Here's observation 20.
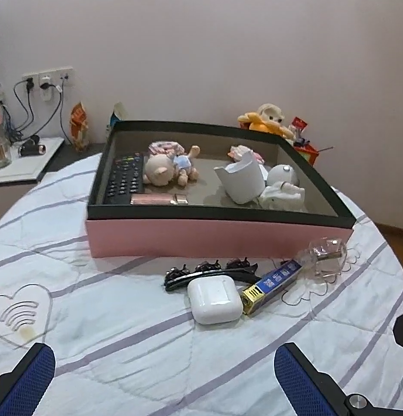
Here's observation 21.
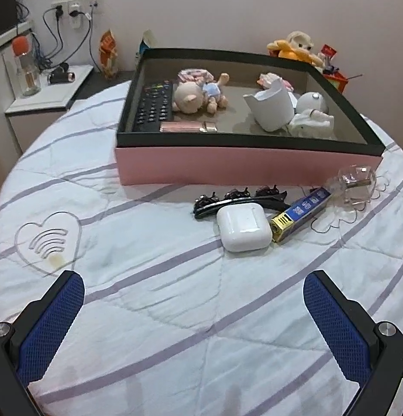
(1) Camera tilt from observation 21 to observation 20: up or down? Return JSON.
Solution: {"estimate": "up"}
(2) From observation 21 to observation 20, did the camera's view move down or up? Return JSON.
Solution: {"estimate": "up"}
